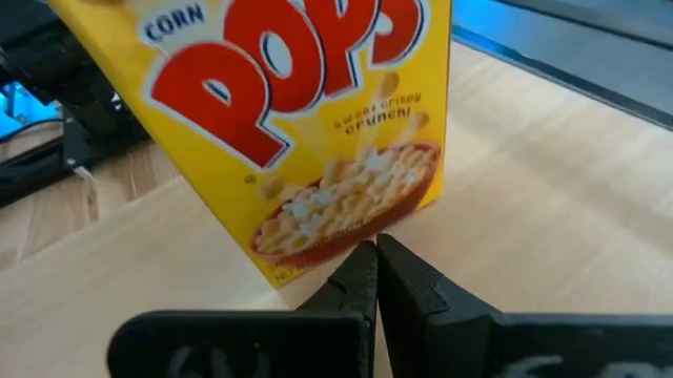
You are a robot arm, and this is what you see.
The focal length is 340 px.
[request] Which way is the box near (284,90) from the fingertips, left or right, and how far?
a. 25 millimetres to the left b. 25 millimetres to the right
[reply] a
